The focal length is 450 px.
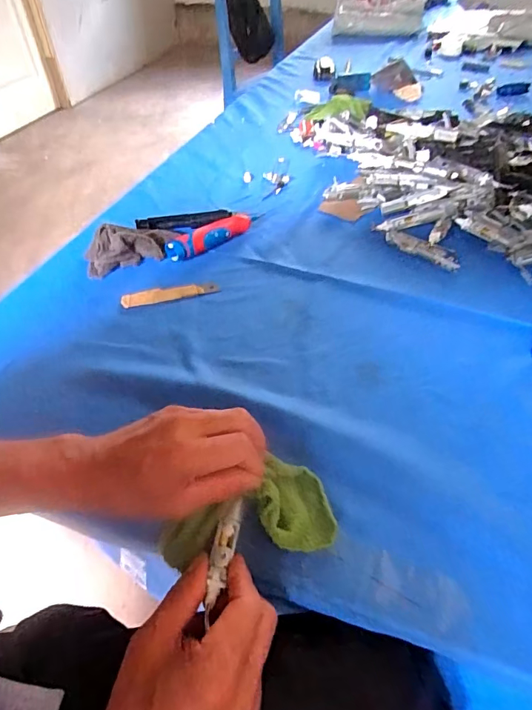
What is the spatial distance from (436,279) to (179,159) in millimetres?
529

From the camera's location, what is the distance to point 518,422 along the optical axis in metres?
0.412

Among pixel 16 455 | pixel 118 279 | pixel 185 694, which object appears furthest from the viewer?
pixel 118 279

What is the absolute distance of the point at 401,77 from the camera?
0.997 metres

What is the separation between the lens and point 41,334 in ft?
1.718

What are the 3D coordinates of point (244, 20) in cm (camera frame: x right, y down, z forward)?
(-8.0, -126.4, 172.4)

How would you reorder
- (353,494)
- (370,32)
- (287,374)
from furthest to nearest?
1. (370,32)
2. (287,374)
3. (353,494)

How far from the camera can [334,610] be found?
0.329 meters

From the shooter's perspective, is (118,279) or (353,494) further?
(118,279)

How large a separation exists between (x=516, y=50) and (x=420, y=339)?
3.720 feet

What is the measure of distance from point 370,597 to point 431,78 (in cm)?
114.2

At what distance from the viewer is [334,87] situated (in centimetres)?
104.9

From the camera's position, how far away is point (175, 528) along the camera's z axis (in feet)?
1.141

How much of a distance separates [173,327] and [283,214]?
28.1cm

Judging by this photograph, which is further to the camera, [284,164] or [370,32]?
[370,32]

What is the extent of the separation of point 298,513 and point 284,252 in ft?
1.224

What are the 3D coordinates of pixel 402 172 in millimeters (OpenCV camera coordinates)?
(197, -263, 655)

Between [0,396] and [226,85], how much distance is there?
1.536m

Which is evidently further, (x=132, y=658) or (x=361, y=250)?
(x=361, y=250)

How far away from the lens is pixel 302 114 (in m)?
0.934

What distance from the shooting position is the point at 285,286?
57.3 cm

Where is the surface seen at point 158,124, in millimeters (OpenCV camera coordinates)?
(-595, -1269, 2507)

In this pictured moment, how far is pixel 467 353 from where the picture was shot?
47.4 cm
